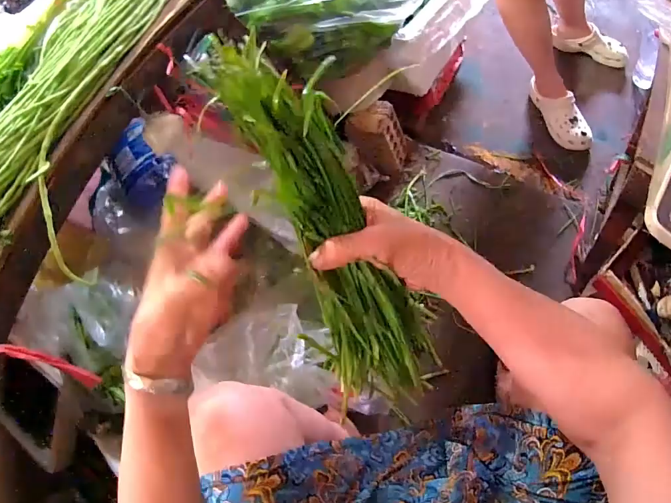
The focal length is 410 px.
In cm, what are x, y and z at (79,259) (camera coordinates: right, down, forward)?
(-74.7, -0.1, 103.3)

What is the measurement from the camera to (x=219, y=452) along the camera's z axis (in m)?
0.398

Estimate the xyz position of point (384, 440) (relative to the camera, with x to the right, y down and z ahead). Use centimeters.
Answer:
(7.8, 29.1, 58.4)

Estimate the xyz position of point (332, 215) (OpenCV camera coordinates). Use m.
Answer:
(-0.002, -0.028, 0.320)

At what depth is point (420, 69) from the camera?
90.3 centimetres

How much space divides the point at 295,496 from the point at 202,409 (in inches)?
5.82

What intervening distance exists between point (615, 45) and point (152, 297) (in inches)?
52.78

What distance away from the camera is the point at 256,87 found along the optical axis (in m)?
0.251

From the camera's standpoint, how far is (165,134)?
0.533 m

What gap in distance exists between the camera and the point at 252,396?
0.454 m

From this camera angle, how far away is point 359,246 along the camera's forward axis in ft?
1.047

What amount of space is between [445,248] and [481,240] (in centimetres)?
56.5

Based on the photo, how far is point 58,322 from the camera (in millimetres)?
832

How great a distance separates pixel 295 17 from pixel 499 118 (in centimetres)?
66.9

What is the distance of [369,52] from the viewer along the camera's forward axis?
2.497 feet

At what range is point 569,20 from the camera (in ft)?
3.020
